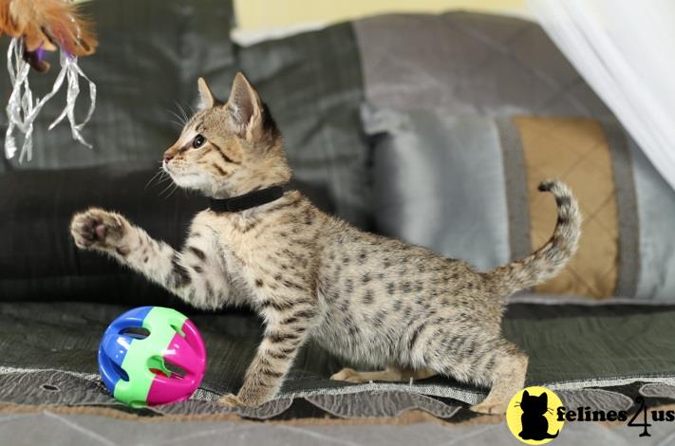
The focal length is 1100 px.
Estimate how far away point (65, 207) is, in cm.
92.0
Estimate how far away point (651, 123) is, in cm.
94.0
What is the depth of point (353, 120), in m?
1.104
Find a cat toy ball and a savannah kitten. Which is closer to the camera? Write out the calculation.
Cat toy ball: pixel (151, 357), depth ≈ 69.9 cm
Savannah kitten: pixel (325, 267), depth ≈ 79.2 cm
Compare the depths: 69.9 < 79.2
Closer: cat toy ball
